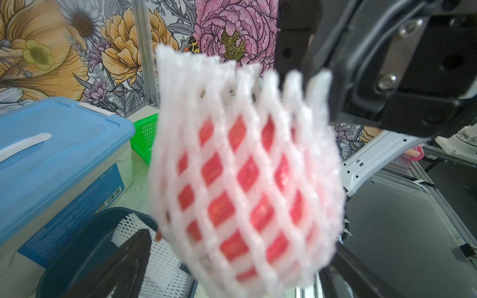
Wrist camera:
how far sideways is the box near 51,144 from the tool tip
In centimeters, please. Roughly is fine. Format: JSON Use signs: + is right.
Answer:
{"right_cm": -34}
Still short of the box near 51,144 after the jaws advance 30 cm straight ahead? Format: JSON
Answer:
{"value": false}
